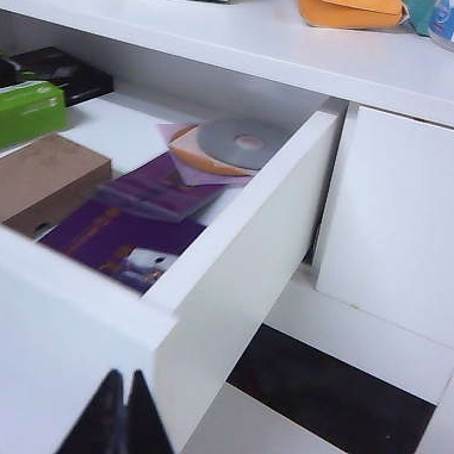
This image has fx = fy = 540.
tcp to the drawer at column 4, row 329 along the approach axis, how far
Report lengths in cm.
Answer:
~13.5 cm
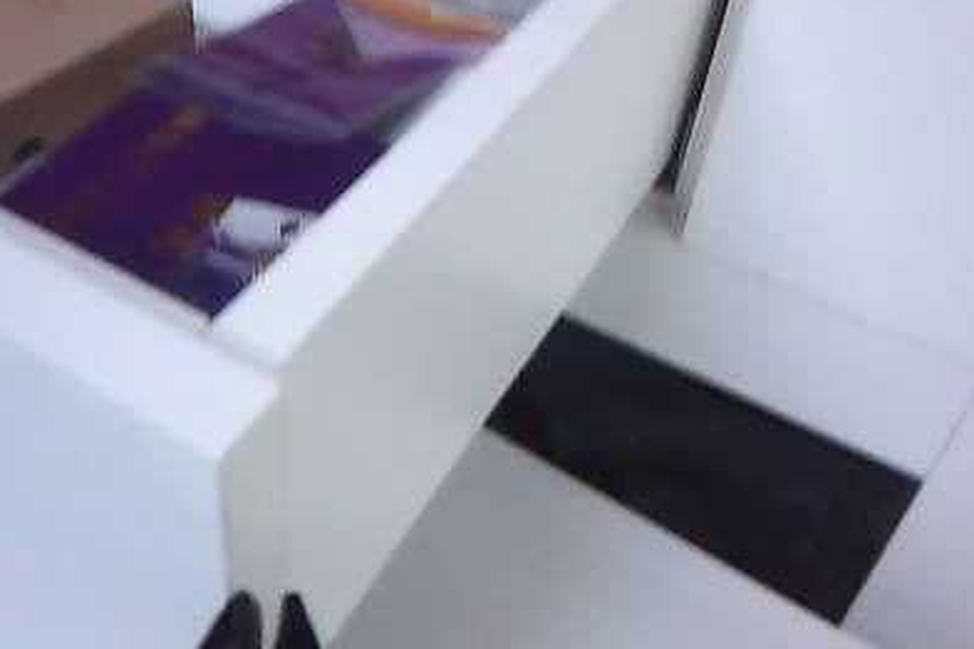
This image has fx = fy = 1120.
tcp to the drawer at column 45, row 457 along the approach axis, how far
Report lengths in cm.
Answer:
~9.3 cm
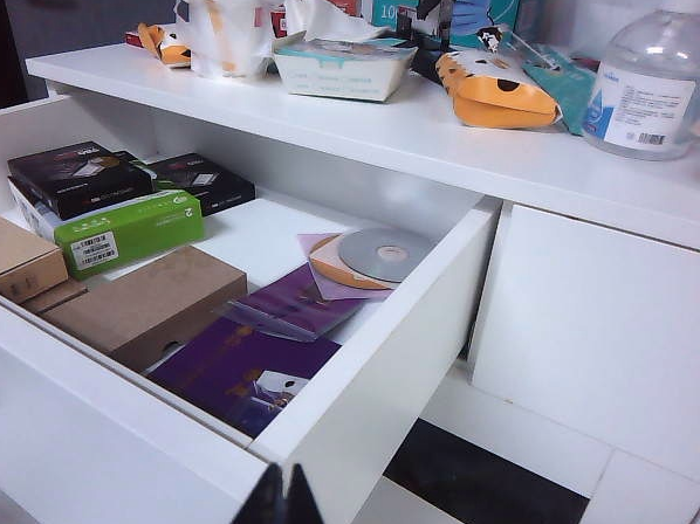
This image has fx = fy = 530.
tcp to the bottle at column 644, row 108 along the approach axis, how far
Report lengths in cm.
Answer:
~34.9 cm
